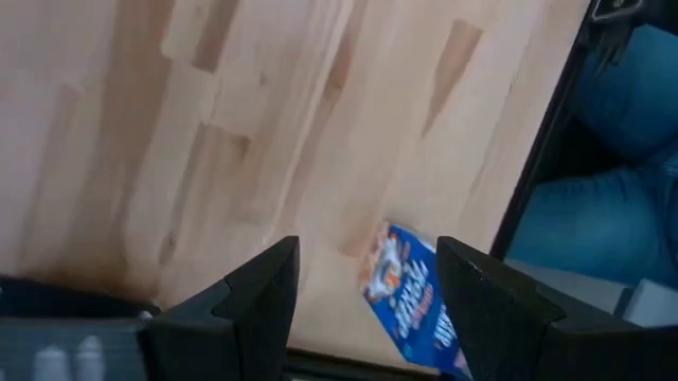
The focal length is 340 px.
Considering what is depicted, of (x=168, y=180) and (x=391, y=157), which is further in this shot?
(x=391, y=157)

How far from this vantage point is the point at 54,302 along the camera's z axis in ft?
0.87

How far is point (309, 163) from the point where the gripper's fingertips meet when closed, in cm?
21.1

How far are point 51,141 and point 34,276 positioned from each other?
11.2cm

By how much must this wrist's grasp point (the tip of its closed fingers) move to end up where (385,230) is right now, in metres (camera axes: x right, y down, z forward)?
(0.032, 0.016, 0.217)

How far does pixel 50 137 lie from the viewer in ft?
0.86

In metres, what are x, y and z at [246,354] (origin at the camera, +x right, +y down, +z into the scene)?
(-0.018, 0.030, 0.064)

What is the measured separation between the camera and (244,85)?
288 mm

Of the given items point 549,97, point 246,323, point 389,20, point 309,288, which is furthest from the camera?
point 549,97

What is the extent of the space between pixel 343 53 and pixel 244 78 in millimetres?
89

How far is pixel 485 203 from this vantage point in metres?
0.36

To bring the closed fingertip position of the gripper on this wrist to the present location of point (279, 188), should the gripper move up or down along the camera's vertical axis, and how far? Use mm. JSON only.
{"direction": "up", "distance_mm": 23}

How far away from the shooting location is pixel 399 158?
33.1cm

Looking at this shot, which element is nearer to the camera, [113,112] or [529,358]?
[529,358]

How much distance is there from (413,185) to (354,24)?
0.518 feet

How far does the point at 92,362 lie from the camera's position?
0.120ft

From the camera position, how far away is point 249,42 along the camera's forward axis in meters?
0.28

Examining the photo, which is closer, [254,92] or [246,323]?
[246,323]

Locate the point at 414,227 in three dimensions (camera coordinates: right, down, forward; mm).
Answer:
(75, 34, 348)

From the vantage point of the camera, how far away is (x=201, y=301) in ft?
0.21

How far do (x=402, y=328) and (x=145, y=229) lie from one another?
0.23 m

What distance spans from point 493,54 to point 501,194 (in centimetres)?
14.2

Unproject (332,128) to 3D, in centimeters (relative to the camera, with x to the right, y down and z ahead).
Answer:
(-0.8, -5.9, 31.1)

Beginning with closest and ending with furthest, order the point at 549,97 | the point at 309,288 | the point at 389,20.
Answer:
the point at 389,20
the point at 309,288
the point at 549,97

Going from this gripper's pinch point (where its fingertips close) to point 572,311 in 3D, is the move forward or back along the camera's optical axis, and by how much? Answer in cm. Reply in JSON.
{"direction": "back", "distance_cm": 4.8}

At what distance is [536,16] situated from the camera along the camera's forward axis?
13.29 inches

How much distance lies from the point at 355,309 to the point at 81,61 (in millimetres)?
318
